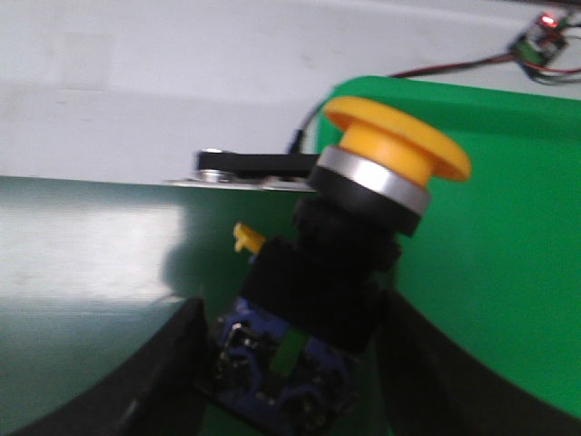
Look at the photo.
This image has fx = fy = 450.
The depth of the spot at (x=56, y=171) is 28.1 cm.
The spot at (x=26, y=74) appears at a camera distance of 29.1 cm.
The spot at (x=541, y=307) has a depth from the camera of 32.4 cm.
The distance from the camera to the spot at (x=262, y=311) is 10.5 cm.
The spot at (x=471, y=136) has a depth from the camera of 33.7 cm.
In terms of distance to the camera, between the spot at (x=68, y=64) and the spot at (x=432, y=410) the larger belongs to the spot at (x=68, y=64).
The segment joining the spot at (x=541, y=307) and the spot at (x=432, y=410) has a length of 29.5 cm.
